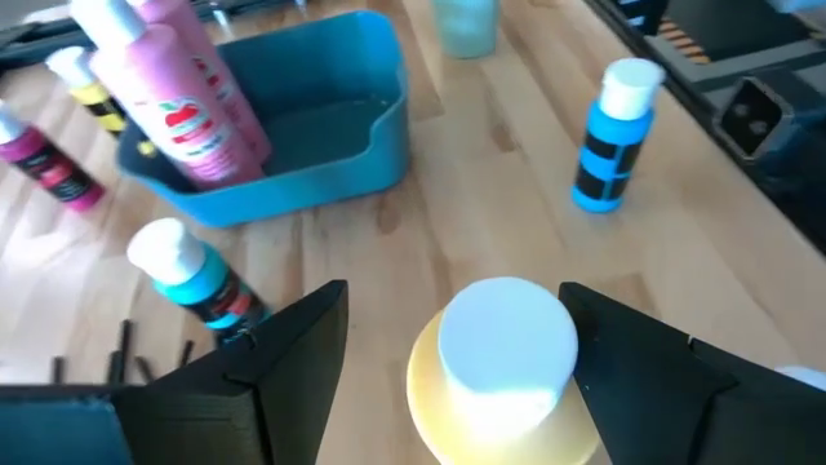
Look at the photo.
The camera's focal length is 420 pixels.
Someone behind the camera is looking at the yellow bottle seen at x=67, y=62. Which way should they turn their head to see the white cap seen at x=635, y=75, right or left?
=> Right
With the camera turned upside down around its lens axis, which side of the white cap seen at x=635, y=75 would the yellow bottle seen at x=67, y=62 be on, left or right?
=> Right
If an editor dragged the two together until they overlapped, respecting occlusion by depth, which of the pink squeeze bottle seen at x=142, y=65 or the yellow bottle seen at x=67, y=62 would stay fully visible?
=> The pink squeeze bottle
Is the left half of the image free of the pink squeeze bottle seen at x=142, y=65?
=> No
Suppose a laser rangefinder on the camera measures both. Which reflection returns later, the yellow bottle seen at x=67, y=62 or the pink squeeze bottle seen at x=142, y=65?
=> The yellow bottle
